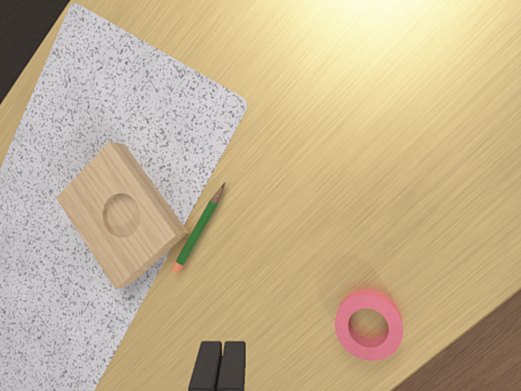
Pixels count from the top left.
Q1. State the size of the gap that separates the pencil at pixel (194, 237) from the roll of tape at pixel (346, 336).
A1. 14 cm

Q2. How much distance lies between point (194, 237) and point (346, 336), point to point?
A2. 16 cm

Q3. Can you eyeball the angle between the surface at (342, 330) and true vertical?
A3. 90°

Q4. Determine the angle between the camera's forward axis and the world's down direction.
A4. 18°

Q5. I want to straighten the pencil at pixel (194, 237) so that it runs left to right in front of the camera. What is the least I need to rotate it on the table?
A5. 58°

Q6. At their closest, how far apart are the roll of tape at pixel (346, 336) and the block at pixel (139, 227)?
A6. 16 cm

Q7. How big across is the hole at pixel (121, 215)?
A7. 4 cm

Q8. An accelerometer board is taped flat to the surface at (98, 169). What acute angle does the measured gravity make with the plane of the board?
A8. 90°

